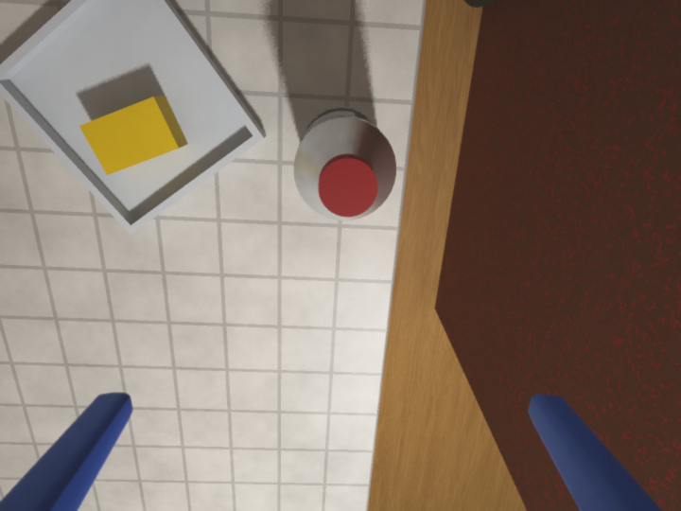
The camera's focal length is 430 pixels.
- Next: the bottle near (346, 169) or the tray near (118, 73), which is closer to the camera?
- The bottle.
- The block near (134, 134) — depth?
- Roughly 31.0 cm.
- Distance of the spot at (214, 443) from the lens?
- Roughly 45.7 cm.
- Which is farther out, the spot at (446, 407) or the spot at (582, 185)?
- The spot at (446, 407).
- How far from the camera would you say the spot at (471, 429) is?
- Roughly 156.2 cm.
